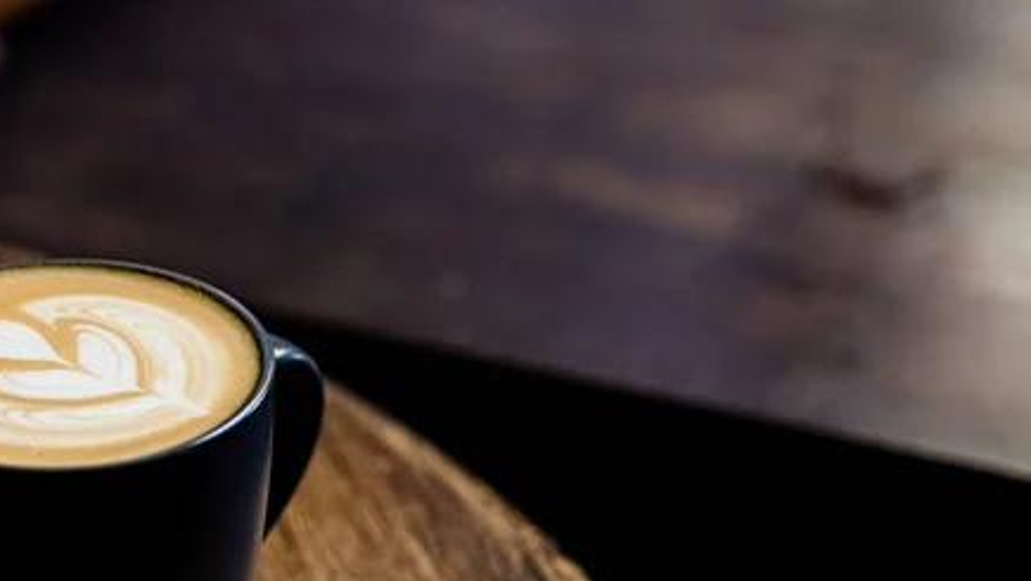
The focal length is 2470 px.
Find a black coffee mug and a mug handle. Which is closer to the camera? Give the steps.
Black coffee mug: at (84, 579), depth ≈ 48.0 cm
Mug handle: at (292, 423), depth ≈ 53.0 cm
Depths: 48.0 < 53.0
Closer: black coffee mug
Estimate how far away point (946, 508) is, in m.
0.751
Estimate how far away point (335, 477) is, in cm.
62.8
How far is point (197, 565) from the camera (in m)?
0.493
